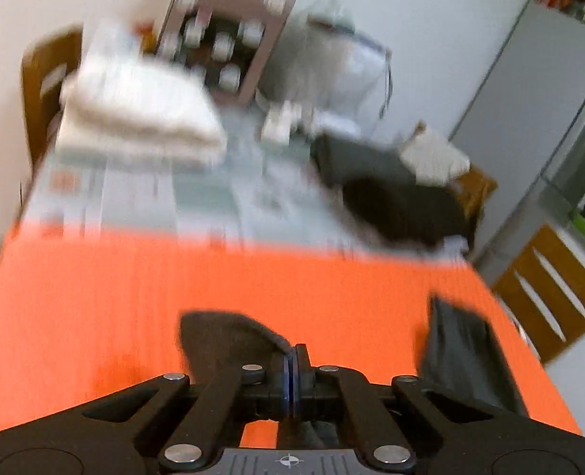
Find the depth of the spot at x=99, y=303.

about 0.290 meters

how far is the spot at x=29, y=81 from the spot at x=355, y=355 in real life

about 0.604 meters

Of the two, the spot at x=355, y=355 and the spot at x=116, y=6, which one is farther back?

the spot at x=116, y=6

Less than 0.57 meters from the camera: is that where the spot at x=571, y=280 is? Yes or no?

no

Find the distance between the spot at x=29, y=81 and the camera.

about 0.400 meters

